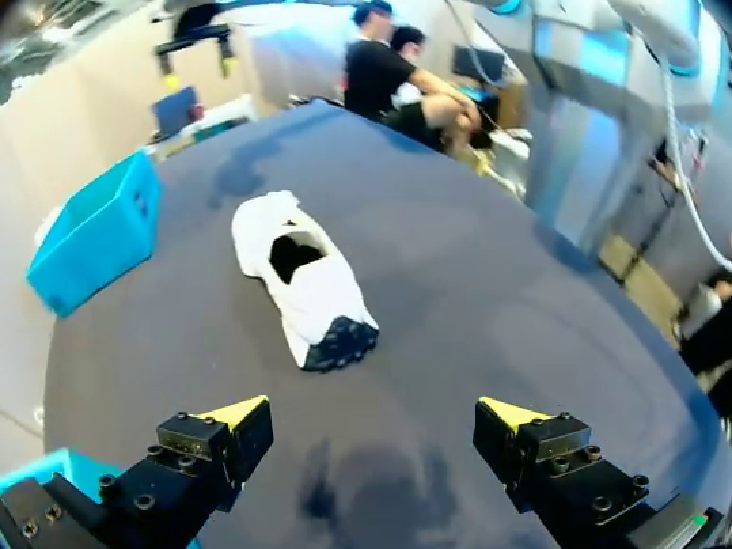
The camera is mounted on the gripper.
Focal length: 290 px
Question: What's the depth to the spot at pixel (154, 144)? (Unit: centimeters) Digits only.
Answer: 128.2

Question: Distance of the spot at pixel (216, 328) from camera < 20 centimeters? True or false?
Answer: False

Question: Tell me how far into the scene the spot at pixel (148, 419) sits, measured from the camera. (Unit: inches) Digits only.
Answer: 9.2

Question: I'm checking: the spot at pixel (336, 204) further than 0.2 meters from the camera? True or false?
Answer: True

